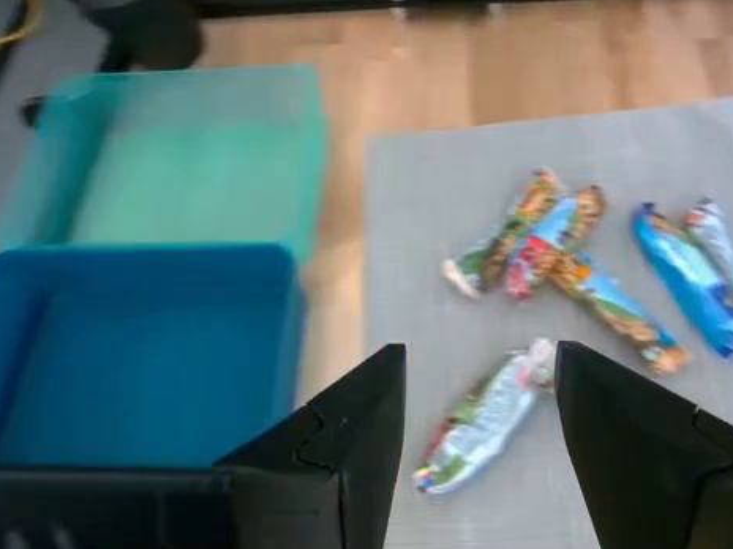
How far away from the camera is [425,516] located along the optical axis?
358 mm

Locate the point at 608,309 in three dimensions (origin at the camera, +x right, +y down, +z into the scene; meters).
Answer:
(0.184, 0.027, 0.371)

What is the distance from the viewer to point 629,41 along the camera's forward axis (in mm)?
507

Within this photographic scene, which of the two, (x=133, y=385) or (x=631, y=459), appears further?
(x=133, y=385)

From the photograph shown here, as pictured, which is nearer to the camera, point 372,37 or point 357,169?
point 357,169

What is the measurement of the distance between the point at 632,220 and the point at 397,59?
0.976 feet

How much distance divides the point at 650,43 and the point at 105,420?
0.62m

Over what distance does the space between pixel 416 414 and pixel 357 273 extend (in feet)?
0.43

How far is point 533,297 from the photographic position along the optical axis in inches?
16.13

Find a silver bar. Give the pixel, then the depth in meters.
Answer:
(485, 417), 0.364 meters

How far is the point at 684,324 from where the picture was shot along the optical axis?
37.8 centimetres

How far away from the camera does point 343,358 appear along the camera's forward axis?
0.42 metres

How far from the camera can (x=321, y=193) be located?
493 millimetres

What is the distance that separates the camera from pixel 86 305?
47.9cm

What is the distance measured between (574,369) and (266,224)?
1.381 feet

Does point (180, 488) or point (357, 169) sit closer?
point (180, 488)

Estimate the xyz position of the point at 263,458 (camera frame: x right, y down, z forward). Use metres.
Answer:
(-0.012, 0.021, 0.061)

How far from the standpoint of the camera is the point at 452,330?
411 millimetres
